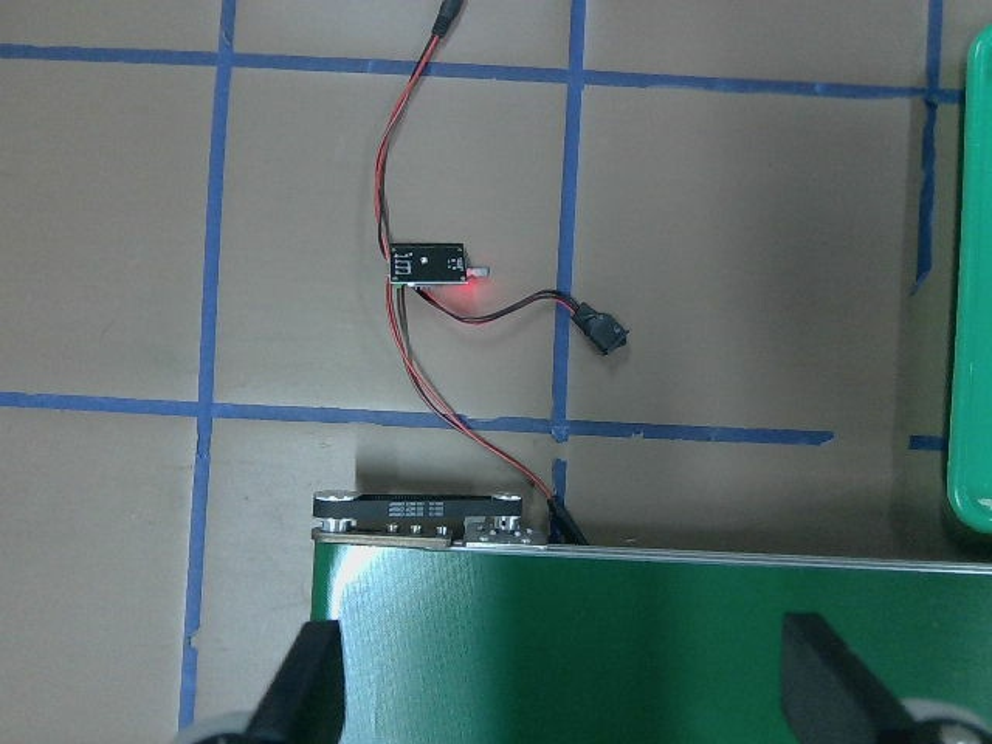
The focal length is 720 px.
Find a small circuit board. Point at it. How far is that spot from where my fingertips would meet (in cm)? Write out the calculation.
Where the fingertips would meet: at (556, 632), depth ≈ 16.0 cm
Small circuit board: at (430, 267), depth ≈ 47.2 cm
Ahead = object depth - fingertip depth = 47.2 - 16.0 = 31.2 cm
Right of the fingertips ≈ -5.9 cm
Down from the fingertips ≈ -12.8 cm
Total distance = sqrt(ahead^2 + right^2 + down^2) = sqrt(31.2^2 + (-5.9)^2 + (-12.8)^2) = 34.2 cm
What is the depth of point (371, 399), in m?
0.49
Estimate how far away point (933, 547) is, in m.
0.49
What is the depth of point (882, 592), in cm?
41.0
